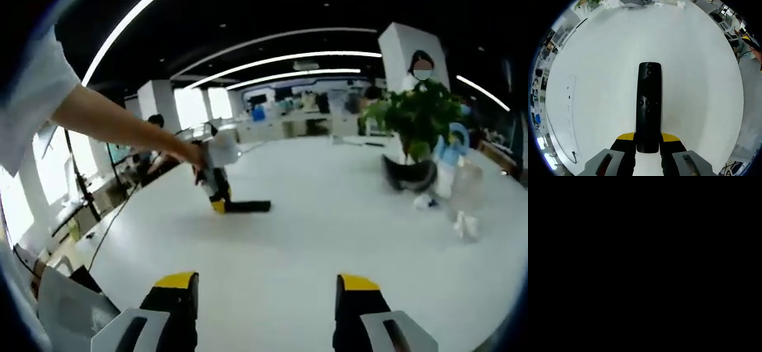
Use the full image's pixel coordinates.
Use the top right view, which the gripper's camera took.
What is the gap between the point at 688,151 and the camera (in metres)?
0.053

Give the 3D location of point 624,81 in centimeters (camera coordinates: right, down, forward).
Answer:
(-4.4, -2.3, 13.4)

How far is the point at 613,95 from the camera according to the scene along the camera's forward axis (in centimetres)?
13.1

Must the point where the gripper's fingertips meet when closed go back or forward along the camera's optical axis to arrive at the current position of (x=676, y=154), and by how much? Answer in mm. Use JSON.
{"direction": "back", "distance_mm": 71}

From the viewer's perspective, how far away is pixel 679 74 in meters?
0.133

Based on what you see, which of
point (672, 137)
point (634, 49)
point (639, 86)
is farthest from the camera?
point (634, 49)

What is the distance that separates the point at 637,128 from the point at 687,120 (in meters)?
0.091

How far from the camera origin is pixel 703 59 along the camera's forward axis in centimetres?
13.7

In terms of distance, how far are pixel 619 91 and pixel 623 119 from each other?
0.166ft

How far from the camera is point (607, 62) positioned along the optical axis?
5.46 inches

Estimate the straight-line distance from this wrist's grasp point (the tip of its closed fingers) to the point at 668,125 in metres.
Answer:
0.036

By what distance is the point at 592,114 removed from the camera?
0.419 ft

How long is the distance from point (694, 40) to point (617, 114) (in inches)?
10.08

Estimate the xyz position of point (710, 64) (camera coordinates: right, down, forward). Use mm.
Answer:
(150, -72, 135)

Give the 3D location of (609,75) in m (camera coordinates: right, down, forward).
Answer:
(-0.078, -0.037, 0.135)

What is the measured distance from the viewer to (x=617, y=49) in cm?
14.2

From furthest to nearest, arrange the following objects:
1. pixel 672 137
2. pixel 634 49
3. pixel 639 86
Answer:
1. pixel 634 49
2. pixel 639 86
3. pixel 672 137

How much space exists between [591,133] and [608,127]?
2.35 inches

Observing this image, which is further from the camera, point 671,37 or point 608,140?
point 671,37

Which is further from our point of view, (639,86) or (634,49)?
(634,49)

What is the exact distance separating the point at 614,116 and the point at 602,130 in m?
0.046

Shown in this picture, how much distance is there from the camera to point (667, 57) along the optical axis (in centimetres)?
13.7

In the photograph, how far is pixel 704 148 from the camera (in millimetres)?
115

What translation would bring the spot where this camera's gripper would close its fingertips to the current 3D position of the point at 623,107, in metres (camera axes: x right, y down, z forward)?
(-0.042, -0.027, 0.005)

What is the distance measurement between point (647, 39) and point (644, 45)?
22mm

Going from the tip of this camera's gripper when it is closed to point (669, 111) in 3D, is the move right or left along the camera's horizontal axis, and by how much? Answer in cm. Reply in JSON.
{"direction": "right", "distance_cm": 3.9}
